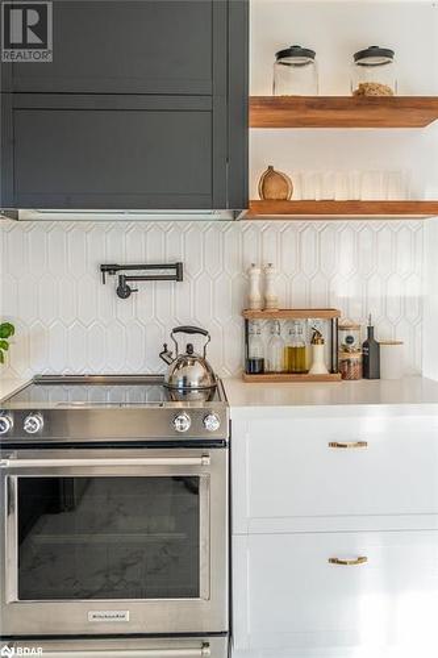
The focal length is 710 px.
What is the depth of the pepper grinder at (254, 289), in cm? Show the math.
Edges: (255, 263), (255, 310)
Actual size ≈ 17.9 cm
Size in pixels = 310 − 263 = 47 px
Depth = focal length × actual size / size in pixels = 710 × 17.9 / 47 = 270.4 cm
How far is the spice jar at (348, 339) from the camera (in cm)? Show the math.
Edges: (349, 322), (349, 352)
Actual size ≈ 11.6 cm
Size in pixels = 352 − 322 = 30 px
Depth = focal length × actual size / size in pixels = 710 × 11.6 / 30 = 274.5 cm
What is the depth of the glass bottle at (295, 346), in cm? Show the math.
Edges: (294, 320), (296, 373)
Actual size ≈ 20.4 cm
Size in pixels = √((296 − 294)² + (373 − 320)²) = 53 px
Depth = focal length × actual size / size in pixels = 710 × 20.4 / 53 = 273.3 cm
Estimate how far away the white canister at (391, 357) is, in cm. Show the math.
Edges: (391, 340), (392, 379)
Actual size ≈ 15.2 cm
Size in pixels = √((392 − 391)² + (379 − 340)²) = 39 px
Depth = focal length × actual size / size in pixels = 710 × 15.2 / 39 = 276.7 cm
